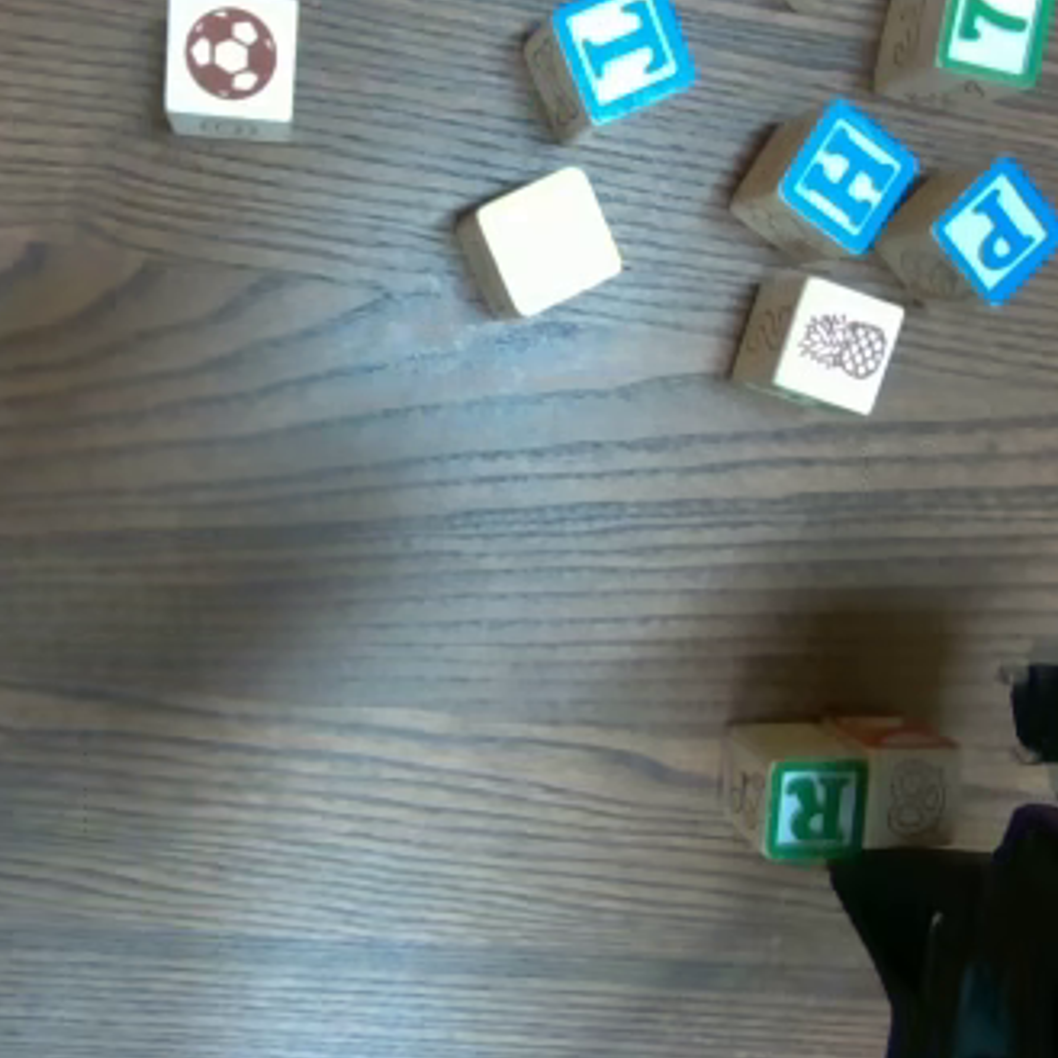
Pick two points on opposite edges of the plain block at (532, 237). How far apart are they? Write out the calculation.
Real span ≈ 3.1 cm
Edges: (509, 190), (565, 302)
Span in pixels = √((565 - 509)² + (302 - 190)²) = 125 px
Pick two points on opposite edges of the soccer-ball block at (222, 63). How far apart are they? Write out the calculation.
Real span ≈ 3.0 cm
Edges: (165, 61), (294, 67)
Span in pixels = √((294 - 165)² + (67 - 61)²) = 129 px
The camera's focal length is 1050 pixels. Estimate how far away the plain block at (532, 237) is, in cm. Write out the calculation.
Depth = focal length · real span / span in pixels = 1050 · 3.1 / 125 = 26.0 cm
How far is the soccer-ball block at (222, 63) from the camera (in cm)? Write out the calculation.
Depth = focal length · real span / span in pixels = 1050 · 3.0 / 129 = 24.4 cm
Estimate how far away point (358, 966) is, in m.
0.317
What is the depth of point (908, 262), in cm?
29.6
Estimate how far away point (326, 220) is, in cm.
28.6
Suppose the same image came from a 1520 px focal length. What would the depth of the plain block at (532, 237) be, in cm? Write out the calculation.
Depth = focal length · real span / span in pixels = 1520 · 3.1 / 125 = 37.7 cm
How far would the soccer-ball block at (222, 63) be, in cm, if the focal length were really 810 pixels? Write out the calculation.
Depth = focal length · real span / span in pixels = 810 · 3.0 / 129 = 18.8 cm
